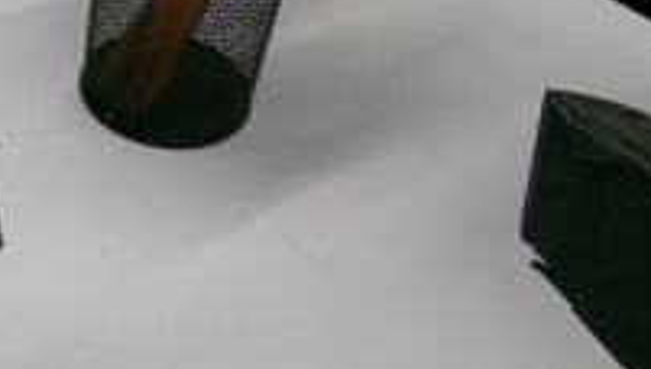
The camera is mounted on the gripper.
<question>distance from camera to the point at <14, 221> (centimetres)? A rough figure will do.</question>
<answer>Estimated at 25 cm.</answer>
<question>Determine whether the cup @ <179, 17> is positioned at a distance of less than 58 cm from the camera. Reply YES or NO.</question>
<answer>YES.</answer>
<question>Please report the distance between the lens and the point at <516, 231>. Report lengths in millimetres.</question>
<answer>Approximately 336 mm.</answer>
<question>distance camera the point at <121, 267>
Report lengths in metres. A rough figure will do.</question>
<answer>The camera is 0.26 m from the point at <121, 267>.</answer>
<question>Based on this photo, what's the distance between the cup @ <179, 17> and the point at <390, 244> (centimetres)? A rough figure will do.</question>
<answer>That's roughly 13 cm.</answer>
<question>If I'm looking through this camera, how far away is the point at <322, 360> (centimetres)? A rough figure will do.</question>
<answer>Its depth is about 26 cm.</answer>
